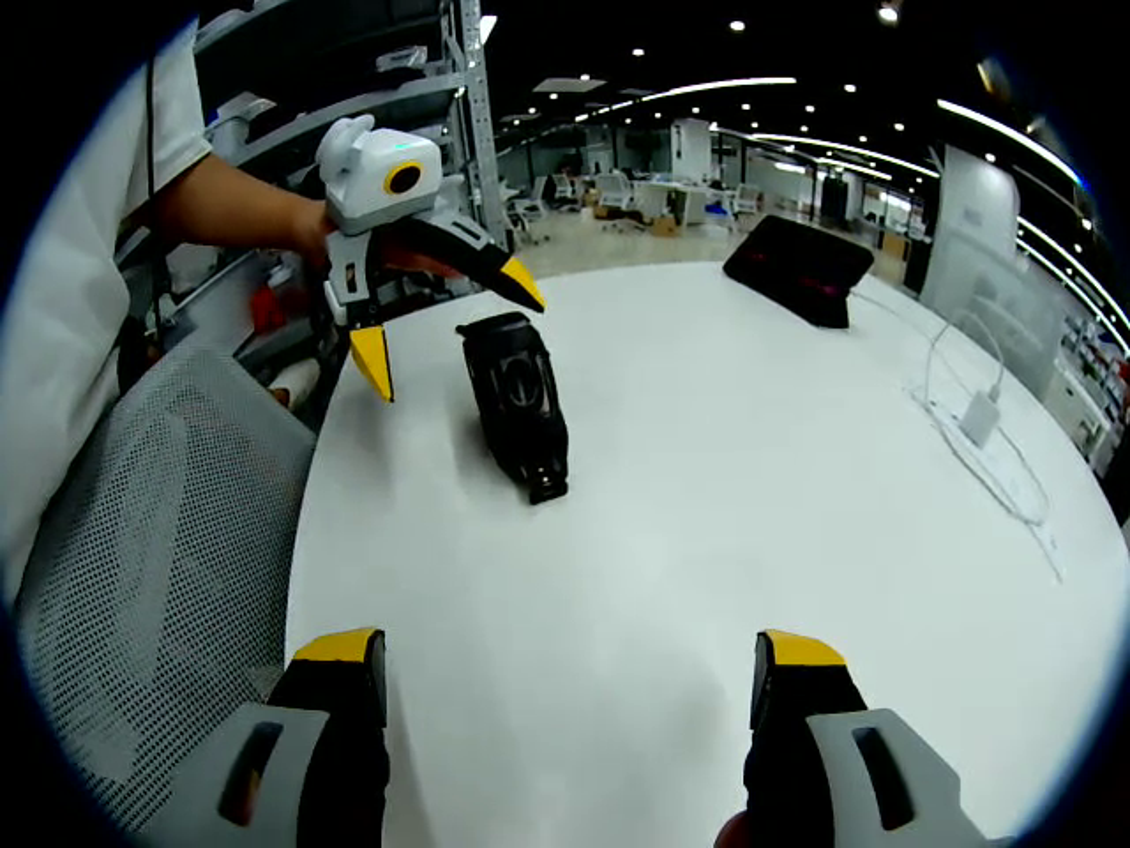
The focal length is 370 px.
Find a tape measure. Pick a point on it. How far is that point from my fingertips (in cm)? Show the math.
Where the fingertips would meet: at (582, 620), depth ≈ 12.5 cm
Tape measure: at (516, 403), depth ≈ 19.6 cm
Forward = object depth - fingertip depth = 19.6 - 12.5 = 7.1 cm
Right of the fingertips ≈ -3.3 cm
Down from the fingertips ≈ -8.6 cm
Total distance = sqrt(forward^2 + right^2 + down^2) = sqrt(7.1^2 + (-3.3)^2 + (-8.6)^2) = 11.6 cm
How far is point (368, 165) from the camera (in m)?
0.152
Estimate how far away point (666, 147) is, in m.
4.087
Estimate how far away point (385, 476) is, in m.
0.240
